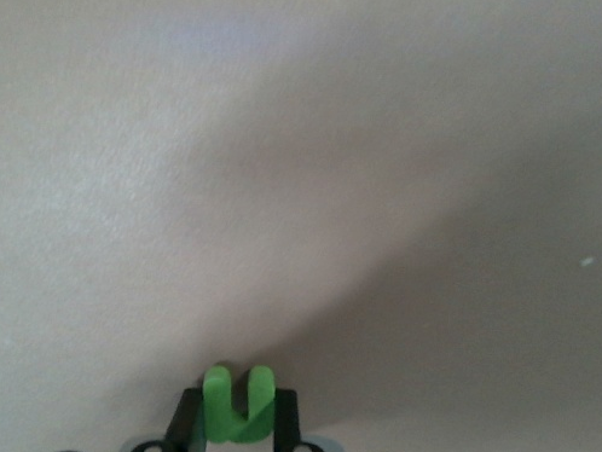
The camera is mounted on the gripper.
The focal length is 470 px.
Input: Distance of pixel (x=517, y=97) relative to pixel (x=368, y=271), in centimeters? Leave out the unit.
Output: 7.0
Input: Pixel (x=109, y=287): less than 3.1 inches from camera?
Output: no
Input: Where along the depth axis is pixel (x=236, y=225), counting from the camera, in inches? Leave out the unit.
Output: 5.9
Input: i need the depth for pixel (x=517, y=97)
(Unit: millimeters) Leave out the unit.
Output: 147
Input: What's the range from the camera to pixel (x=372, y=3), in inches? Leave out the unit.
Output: 5.6
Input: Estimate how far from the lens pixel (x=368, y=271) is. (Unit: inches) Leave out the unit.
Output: 6.1
